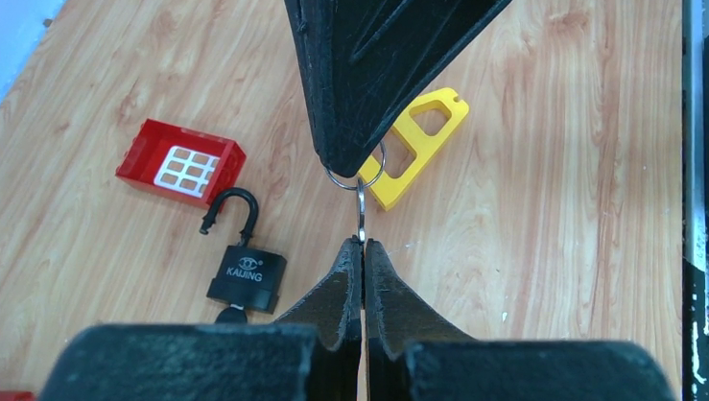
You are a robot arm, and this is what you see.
[request] Estimate the real-world distance between the surface at (71, 36) and the surface at (35, 277). No need to be exact.
[reply] 288 millimetres
[request] Of the surface at (277, 207) and the surface at (307, 16), which is a longer way from the camera?
[reply] The surface at (277, 207)
[request] I wonder if the surface at (35, 277) is further away from the camera than the surface at (71, 36). Write 1 for yes and 0 for no.
[reply] 0
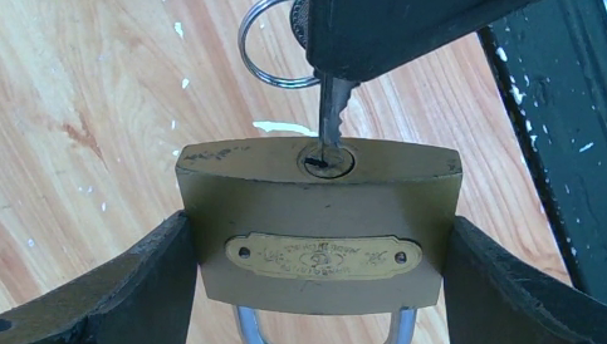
[request] Estimate the real-world distance between the surface at (470, 15) and the surface at (504, 75). No need to be exact.
[reply] 216 millimetres
[request] Of the surface at (504, 75) and the surface at (470, 15), which is a longer way from the camera?
[reply] The surface at (504, 75)
[request] I wonder if the surface at (406, 207) is further away from the camera than the surface at (558, 206). Write 1 for yes and 0 for no.
[reply] 0
